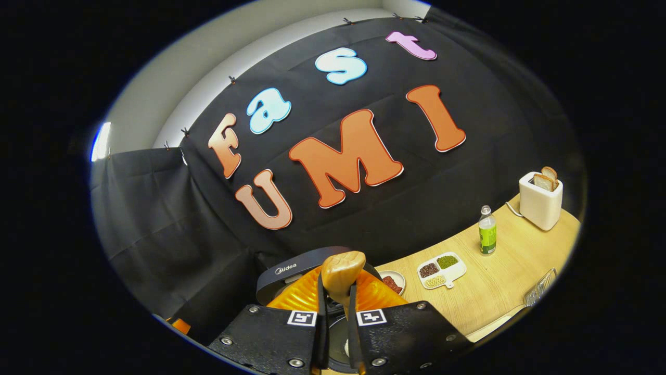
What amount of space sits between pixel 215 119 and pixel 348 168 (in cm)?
84.4

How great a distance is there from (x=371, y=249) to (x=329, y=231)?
0.218m

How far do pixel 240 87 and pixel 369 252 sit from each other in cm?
117.9

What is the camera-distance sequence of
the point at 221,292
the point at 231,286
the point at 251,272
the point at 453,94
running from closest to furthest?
the point at 453,94 → the point at 221,292 → the point at 231,286 → the point at 251,272

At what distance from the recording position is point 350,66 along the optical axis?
19.84 inches

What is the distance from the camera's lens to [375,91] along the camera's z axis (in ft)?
1.704

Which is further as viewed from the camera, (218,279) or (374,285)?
(218,279)

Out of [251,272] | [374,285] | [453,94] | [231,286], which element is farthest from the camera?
[251,272]

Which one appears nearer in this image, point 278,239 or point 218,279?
point 218,279

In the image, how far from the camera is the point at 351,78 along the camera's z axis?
522 millimetres

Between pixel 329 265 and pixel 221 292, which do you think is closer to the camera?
pixel 329 265

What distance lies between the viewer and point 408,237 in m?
0.653

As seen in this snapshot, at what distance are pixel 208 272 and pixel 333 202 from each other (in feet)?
2.518

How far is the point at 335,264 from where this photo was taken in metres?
0.104

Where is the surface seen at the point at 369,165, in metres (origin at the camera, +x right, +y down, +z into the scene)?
(0.131, -0.113, 0.603)

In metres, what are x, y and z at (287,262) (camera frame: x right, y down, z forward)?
(-0.069, 0.119, 0.221)

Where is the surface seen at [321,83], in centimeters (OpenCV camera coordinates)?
(-5.0, -51.0, 55.1)

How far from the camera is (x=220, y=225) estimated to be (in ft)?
2.728

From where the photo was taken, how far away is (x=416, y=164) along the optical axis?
568mm

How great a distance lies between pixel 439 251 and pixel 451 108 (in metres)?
0.670

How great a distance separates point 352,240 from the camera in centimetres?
71.7

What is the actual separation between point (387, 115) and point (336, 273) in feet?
2.023

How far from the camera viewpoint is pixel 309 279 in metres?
0.106
